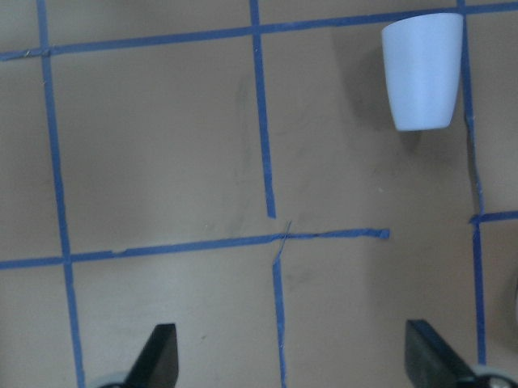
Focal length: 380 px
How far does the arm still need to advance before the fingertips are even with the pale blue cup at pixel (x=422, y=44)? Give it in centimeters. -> 22.4 cm more.
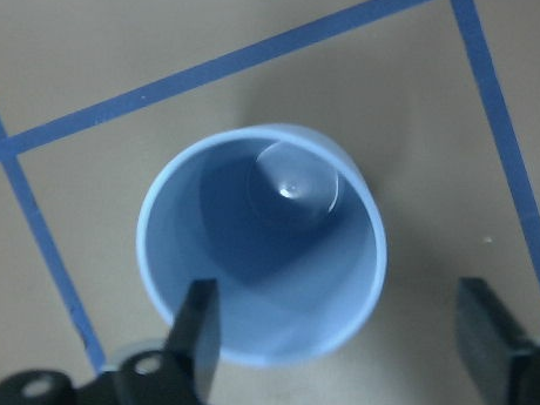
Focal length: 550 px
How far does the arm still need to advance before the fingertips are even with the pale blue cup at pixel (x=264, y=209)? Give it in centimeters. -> 12.2 cm more.
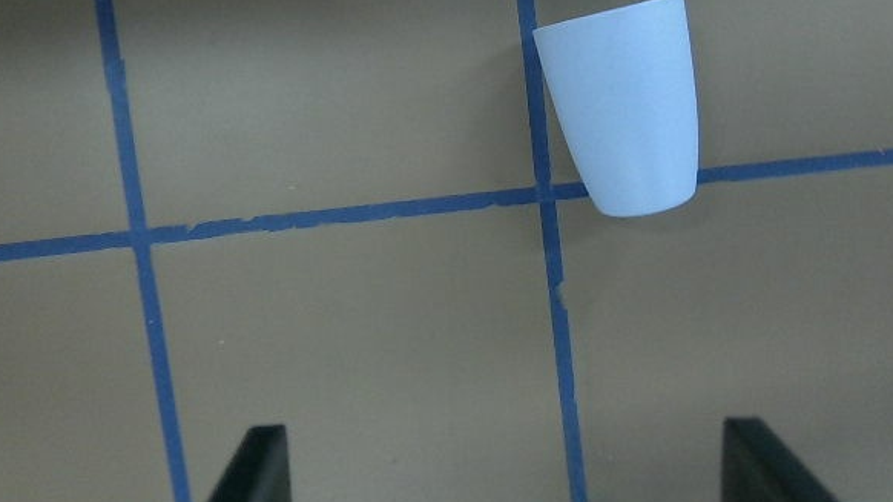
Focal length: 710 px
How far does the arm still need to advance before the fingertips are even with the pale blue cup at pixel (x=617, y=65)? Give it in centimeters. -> 19.5 cm more.
